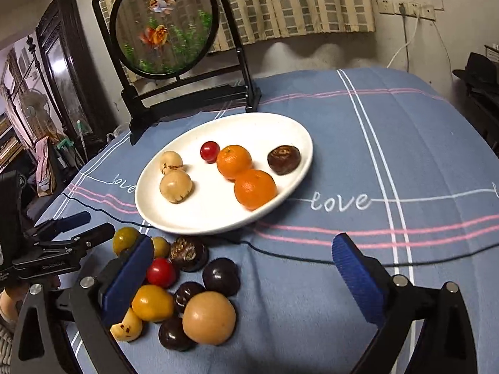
closer to camera (the blue tablecloth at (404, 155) vs the cherry tomato) ... the blue tablecloth
3D distance between the blue tablecloth and the cherry tomato at (210, 151) ... 27.8 centimetres
estimated depth of the dark brown fruit ... 25.6 centimetres
the dark brown fruit width, estimated ... 4.1 centimetres
